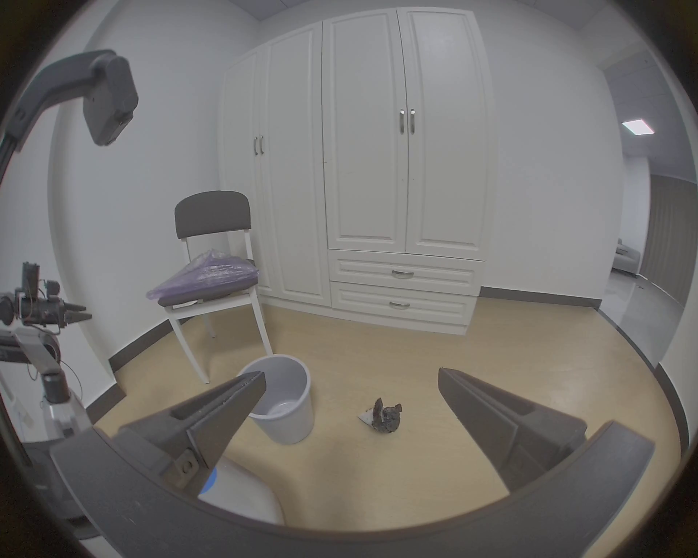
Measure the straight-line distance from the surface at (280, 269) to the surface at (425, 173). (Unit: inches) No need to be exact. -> Between the surface at (280, 269) and the surface at (425, 173), the distance is 38 in.
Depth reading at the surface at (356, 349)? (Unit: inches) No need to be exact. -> Seen from the camera, the surface at (356, 349) lies at a depth of 36 in.
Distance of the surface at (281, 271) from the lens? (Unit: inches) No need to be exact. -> From the viewpoint of this photo, the surface at (281, 271) is 45 in away.
